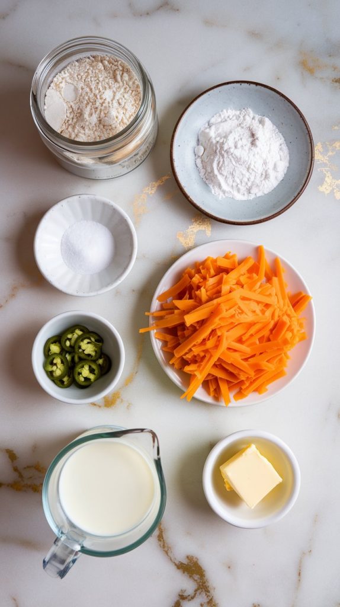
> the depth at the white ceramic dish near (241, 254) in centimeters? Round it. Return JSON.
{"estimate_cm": 69}
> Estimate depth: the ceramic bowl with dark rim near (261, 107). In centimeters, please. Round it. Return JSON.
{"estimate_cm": 69}
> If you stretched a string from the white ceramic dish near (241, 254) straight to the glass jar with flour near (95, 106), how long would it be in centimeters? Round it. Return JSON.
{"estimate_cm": 19}
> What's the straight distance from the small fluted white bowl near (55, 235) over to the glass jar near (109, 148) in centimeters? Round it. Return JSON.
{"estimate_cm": 10}
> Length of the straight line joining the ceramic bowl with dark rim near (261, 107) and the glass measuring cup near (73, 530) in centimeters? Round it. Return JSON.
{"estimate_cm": 41}
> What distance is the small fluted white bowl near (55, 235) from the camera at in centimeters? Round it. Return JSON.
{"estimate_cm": 68}
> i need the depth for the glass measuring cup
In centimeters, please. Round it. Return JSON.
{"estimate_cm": 63}
